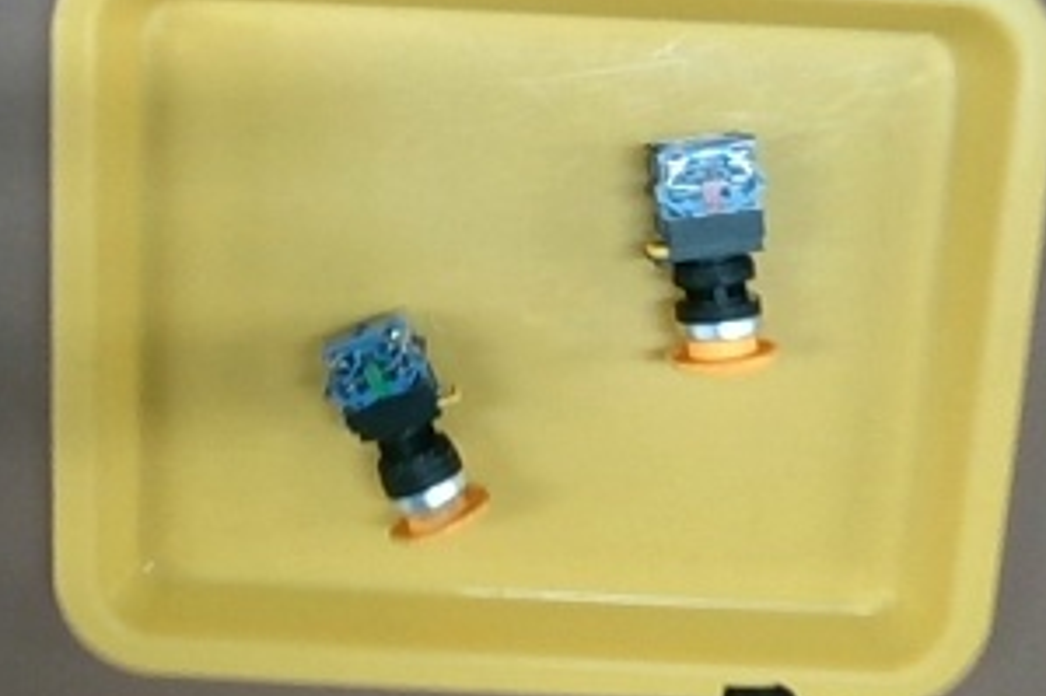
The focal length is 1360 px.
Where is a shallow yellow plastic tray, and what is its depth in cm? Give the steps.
Position in the image: (110, 424)
Edge pixels: (51, 295), (1026, 344)
Apparent size = √((1026 − 51)² + (344 − 295)²) = 976 px
Actual size ≈ 33.5 cm
Distance from the camera = focal length × actual size ÷ apparent size = 1360 × 33.5 ÷ 976 = 46.7 cm
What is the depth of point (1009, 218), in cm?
45.6
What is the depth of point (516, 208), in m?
0.48
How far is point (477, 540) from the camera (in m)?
0.50
